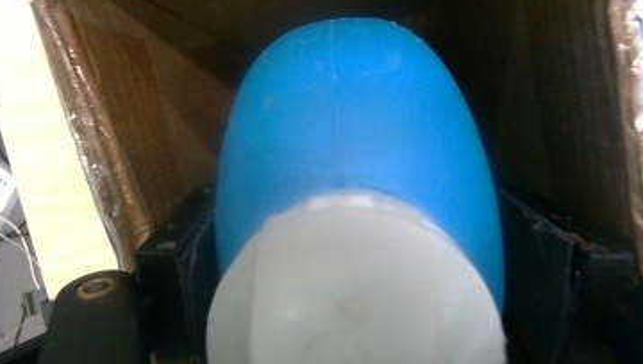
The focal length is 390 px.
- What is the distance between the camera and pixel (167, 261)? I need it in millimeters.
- About 66 millimeters
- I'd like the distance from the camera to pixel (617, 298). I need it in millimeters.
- About 63 millimeters
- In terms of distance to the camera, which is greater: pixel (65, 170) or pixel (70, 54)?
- Pixel (65, 170)
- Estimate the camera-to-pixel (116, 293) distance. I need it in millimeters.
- About 64 millimeters
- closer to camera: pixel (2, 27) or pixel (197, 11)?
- Pixel (197, 11)
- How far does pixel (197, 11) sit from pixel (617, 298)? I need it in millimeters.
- About 121 millimeters
